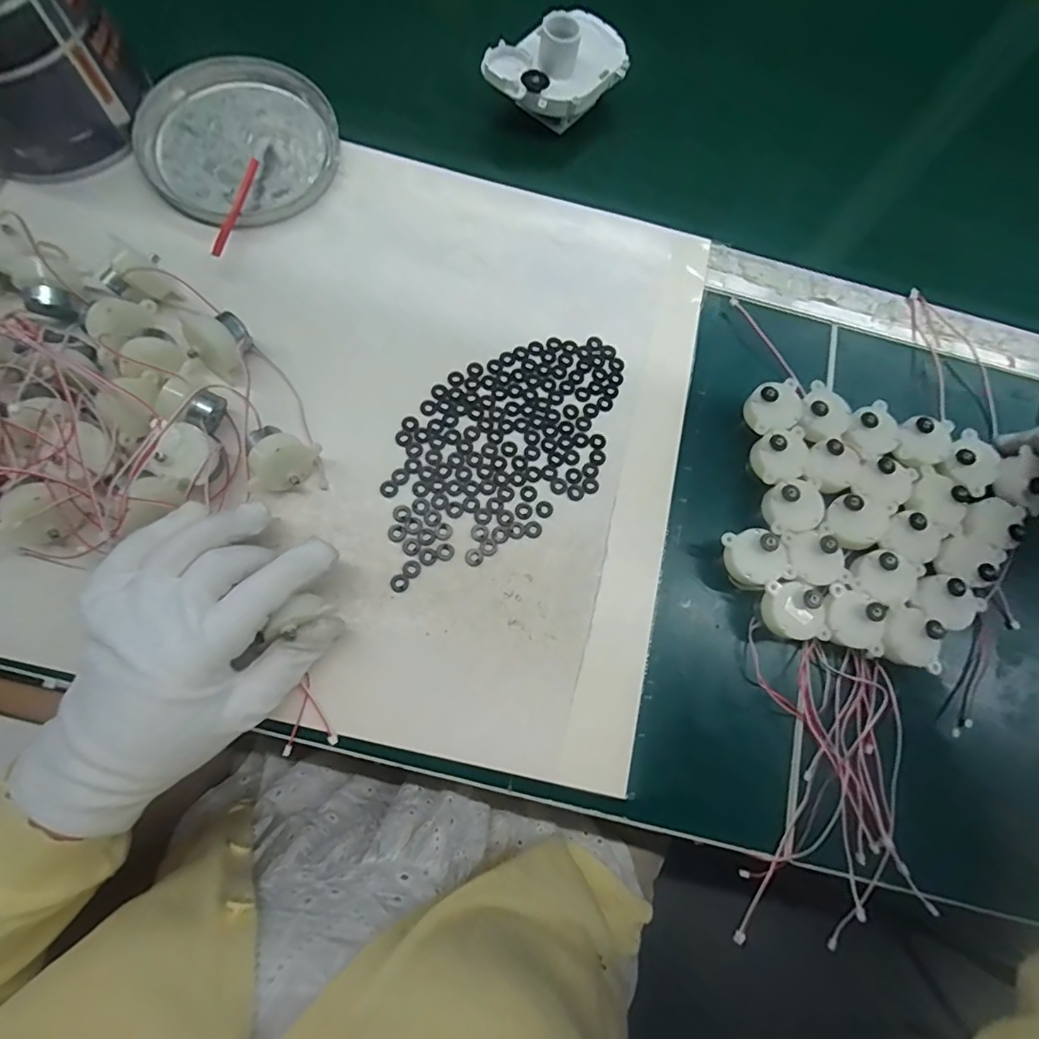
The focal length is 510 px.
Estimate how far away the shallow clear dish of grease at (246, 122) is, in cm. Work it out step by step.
Edges: (132, 142), (339, 142)
Physical span ≈ 14.4 cm
Span in pixels = 339 - 132 = 207 px
Distance from the camera = focal length * physical span / span in pixels = 510 * 14.4 / 207 = 35.5 cm
